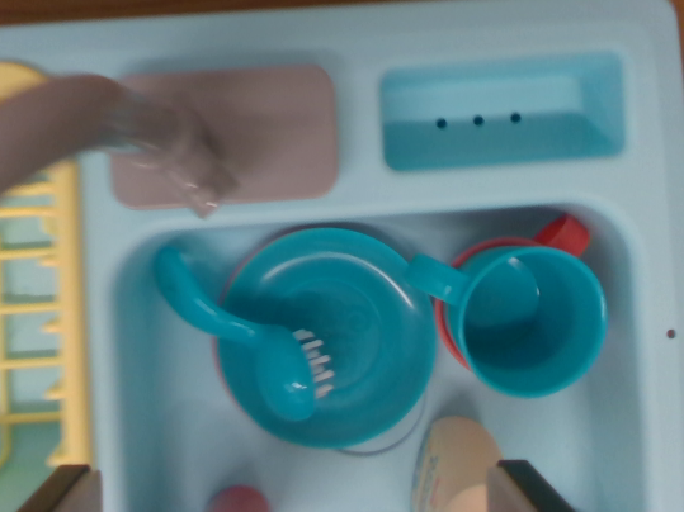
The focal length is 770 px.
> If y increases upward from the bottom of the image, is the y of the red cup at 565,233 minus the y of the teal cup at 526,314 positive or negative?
Positive.
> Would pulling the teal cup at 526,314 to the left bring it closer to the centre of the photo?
Yes.
